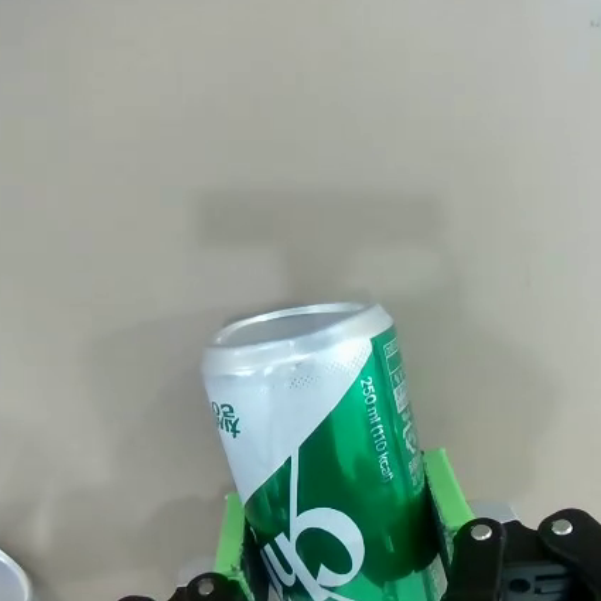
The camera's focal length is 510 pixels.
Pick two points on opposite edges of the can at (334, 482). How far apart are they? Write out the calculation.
True span ≈ 4.5 cm
Endpoints: (242, 501), (421, 466)
Apparent span = sqrt((421 - 242)^2 + (501 - 466)^2) = 182 px
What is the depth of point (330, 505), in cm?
11.3
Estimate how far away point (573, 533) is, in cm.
9.8
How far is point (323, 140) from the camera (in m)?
0.16
